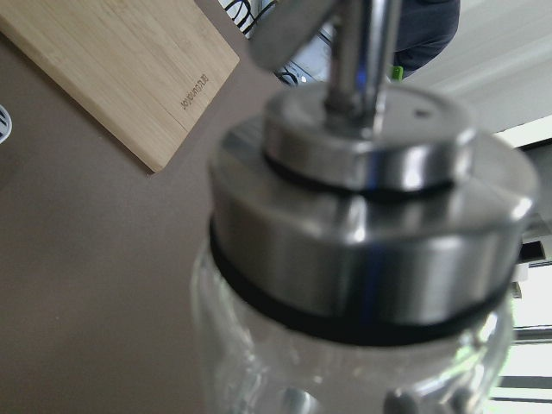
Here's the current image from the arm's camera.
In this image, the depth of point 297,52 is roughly 24.7 cm.
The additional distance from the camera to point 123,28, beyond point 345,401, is 18.5 cm.
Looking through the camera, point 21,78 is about 35.9 cm away.
